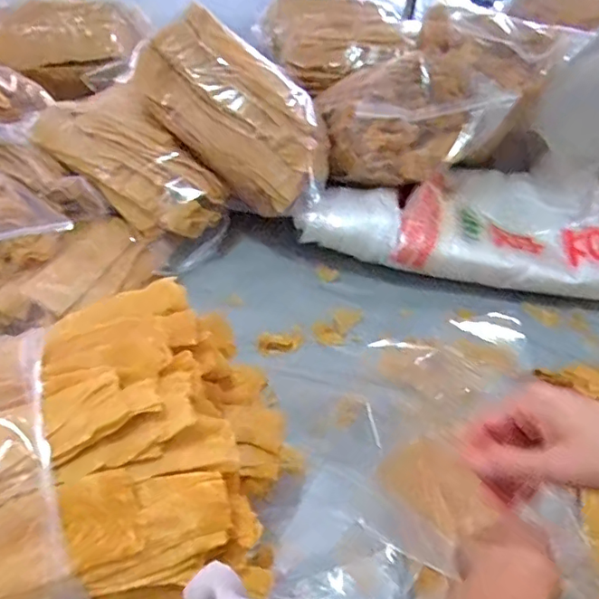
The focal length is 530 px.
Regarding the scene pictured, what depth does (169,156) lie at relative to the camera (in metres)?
1.02

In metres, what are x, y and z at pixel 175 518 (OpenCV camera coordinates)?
(-0.112, 0.197, 0.478)

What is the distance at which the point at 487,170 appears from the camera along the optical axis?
1.24m

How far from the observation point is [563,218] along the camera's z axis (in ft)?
3.81

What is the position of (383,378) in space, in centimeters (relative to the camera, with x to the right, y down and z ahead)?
(14.3, 13.5, 90.5)

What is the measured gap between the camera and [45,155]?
1079 mm

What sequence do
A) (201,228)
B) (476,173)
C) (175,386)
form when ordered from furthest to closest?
(476,173) > (201,228) > (175,386)

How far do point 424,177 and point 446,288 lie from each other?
234mm

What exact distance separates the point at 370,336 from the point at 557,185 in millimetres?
541

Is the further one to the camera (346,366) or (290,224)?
(290,224)

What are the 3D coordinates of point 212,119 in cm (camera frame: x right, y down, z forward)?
(-16.0, -33.0, 97.4)

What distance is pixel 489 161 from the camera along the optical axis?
1.23 m

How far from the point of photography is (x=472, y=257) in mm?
1022

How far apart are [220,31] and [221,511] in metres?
0.86

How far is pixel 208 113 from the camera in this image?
97.4cm

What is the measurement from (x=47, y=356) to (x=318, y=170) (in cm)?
62.4

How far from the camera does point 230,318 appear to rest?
1027 millimetres

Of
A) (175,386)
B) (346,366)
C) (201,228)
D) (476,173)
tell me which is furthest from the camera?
(476,173)

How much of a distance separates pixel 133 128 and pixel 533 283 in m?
0.84

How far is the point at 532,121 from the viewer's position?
1110 mm

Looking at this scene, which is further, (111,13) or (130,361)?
(111,13)

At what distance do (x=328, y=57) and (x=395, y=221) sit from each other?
59.7cm

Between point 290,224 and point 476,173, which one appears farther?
point 476,173
